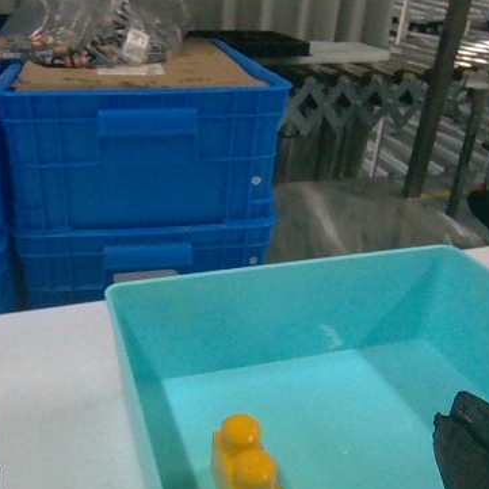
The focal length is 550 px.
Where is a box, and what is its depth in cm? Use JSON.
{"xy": [69, 268], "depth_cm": 65.5}
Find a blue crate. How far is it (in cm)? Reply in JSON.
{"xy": [111, 157], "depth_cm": 59.7}
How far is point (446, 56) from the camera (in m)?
1.348
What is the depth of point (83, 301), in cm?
67.9
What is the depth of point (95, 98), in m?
0.563
